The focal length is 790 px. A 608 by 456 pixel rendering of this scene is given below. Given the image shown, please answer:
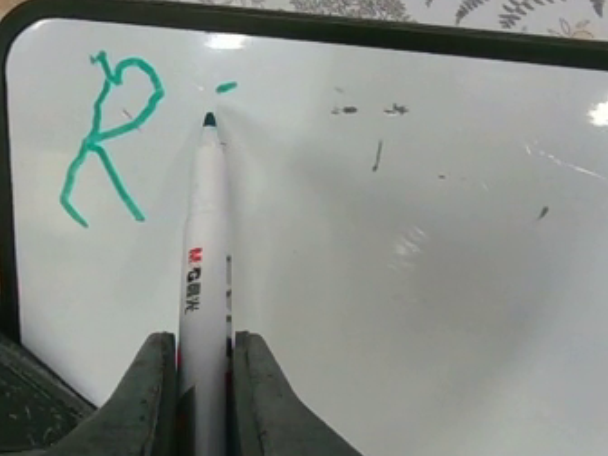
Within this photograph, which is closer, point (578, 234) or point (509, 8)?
point (578, 234)

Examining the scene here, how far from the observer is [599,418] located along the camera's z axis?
0.214 m

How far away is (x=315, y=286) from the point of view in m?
0.209

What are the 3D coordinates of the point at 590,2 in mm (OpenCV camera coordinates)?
(137, -109, 401)

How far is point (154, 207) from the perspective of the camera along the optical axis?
20.6 cm

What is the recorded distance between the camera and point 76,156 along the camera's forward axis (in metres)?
0.203

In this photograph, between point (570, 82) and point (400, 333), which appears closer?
point (570, 82)

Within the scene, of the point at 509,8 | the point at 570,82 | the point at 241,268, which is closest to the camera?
the point at 570,82

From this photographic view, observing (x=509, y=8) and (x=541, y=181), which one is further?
(x=509, y=8)

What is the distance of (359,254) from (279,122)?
0.040 meters

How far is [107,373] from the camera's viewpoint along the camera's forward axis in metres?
0.225

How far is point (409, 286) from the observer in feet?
0.678

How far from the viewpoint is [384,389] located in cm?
21.7

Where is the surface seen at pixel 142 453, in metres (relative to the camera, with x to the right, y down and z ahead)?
(-0.019, 0.027, 0.090)

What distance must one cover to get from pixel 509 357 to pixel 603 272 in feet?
0.104

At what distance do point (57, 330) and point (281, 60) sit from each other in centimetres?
10.1

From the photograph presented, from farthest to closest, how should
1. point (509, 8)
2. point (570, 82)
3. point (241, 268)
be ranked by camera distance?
point (509, 8) > point (241, 268) > point (570, 82)

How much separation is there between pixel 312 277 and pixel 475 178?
4.8 cm

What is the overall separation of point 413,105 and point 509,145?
0.081 ft

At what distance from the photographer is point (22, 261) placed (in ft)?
0.705

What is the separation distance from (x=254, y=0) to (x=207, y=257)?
0.287 m

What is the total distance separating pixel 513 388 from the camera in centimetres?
21.4

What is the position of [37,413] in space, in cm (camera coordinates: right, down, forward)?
(-7.7, 5.4, 21.7)
